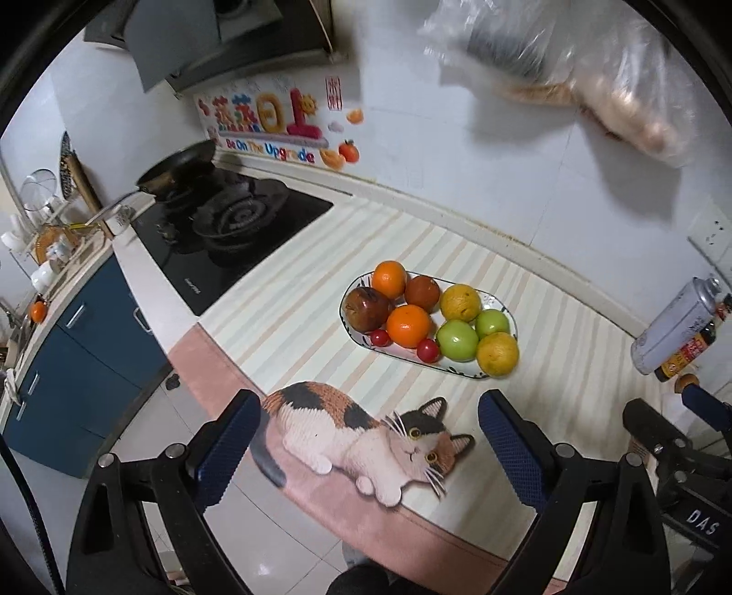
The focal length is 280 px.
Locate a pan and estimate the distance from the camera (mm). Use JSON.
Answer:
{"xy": [176, 170], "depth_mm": 611}

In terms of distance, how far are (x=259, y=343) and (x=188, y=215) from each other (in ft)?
1.825

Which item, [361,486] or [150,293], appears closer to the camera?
[361,486]

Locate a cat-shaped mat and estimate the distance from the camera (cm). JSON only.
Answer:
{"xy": [362, 435], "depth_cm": 34.6}

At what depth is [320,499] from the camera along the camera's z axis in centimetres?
29.6

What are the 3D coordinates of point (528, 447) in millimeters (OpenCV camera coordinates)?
(52, 44, 72)

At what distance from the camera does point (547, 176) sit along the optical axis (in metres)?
0.357

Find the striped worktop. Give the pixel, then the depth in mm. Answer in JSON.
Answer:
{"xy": [298, 316], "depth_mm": 461}

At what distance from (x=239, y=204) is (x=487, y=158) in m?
0.589

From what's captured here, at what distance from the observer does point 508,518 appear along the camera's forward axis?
0.855 ft

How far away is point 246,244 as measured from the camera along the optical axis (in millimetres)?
568

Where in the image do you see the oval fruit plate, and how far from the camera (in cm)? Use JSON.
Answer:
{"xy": [492, 302], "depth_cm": 43.1}

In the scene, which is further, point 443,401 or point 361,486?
point 443,401

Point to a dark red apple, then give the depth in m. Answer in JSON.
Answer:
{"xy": [366, 309], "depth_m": 0.385}

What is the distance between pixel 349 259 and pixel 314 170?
34.1 cm

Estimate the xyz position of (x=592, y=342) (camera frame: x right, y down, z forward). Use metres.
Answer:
(0.418, 0.057, 0.400)

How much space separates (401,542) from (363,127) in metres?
0.724

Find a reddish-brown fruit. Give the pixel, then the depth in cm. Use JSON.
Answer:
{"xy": [422, 293], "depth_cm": 40.7}

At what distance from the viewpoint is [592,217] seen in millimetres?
344

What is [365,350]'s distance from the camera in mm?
420

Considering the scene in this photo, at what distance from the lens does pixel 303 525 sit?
84.6 cm

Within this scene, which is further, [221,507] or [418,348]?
[221,507]

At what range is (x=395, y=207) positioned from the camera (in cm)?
61.8
